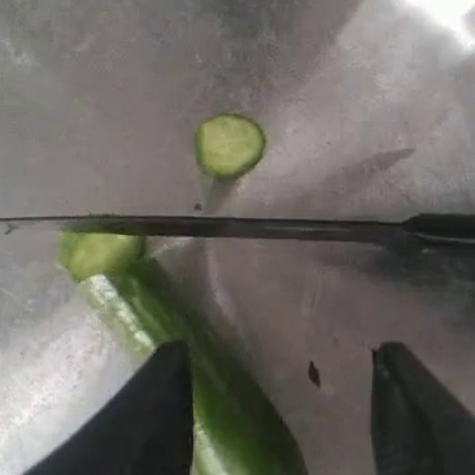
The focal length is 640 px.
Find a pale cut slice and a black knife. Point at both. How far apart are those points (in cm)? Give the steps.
Pale cut slice: at (230, 143), depth ≈ 21.0 cm
Black knife: at (214, 227), depth ≈ 20.9 cm
Gap across the image ≈ 2.8 cm
Depth gap = 21.0 - 20.9 = 0.1 cm
Total distance = √(gap across the image² + depth gap²) = √(2.8² + 0.1²) = 2.8 cm
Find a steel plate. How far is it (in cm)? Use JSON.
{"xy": [473, 79], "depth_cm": 22.9}
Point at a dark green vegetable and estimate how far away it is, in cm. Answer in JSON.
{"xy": [232, 423], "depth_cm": 17.3}
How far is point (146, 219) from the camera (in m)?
0.204
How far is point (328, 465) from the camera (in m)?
0.210
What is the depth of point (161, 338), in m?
0.180
